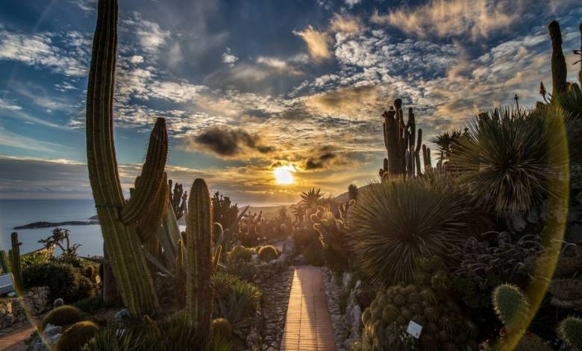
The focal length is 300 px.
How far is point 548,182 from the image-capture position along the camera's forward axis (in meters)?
4.72

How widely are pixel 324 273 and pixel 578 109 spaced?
8236 mm

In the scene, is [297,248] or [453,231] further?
[297,248]

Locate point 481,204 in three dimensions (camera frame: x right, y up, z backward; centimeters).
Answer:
(366, -57, -569)

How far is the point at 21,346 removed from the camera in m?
6.15

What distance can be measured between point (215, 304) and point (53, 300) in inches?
253

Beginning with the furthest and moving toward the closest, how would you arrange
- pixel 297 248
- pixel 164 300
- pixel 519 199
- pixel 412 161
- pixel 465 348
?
pixel 297 248
pixel 412 161
pixel 164 300
pixel 519 199
pixel 465 348

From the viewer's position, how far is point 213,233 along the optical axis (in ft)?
40.2

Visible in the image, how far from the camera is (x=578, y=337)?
8.41 feet

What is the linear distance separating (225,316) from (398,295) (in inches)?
142

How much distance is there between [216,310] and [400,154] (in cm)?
772

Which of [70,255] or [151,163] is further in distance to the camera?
[70,255]

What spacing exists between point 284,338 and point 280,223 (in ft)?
46.3

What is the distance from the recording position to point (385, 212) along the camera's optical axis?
584 centimetres

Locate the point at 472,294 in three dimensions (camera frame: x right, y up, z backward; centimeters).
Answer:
(237, -156, -387)

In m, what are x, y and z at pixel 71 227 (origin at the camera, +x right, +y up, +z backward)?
(-13.54, -3.20, -18.25)

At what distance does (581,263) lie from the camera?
3.35m

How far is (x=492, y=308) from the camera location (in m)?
3.84

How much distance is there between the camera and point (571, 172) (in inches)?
181

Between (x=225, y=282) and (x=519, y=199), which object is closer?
(x=519, y=199)

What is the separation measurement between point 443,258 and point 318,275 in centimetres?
592

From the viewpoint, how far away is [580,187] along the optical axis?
4410 mm

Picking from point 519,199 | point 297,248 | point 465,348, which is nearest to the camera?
point 465,348
